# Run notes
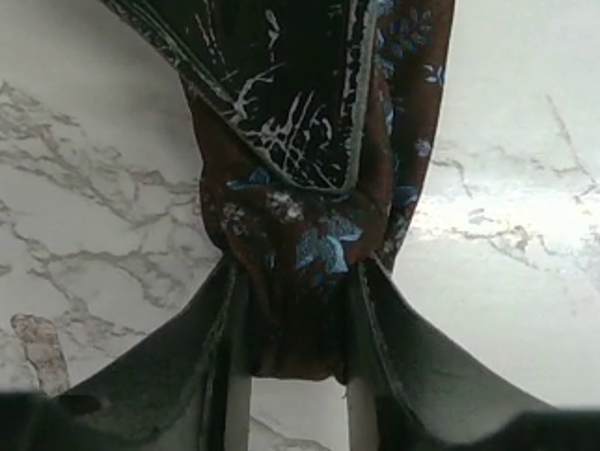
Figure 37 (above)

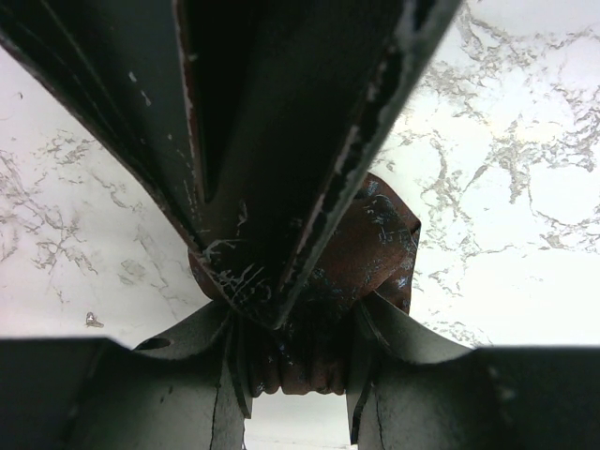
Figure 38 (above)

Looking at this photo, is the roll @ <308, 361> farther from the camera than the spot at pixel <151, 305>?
no
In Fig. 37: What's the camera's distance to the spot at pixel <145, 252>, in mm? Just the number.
156
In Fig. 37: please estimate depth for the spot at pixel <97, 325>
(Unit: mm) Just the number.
161
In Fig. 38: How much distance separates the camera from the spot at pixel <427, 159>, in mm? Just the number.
159
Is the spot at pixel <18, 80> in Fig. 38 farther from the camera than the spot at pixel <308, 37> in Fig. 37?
yes
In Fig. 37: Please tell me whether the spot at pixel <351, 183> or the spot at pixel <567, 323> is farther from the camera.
spot at pixel <567, 323>
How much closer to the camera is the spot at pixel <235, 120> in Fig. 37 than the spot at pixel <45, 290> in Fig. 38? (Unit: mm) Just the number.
55
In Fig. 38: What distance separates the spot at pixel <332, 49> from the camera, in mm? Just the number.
46
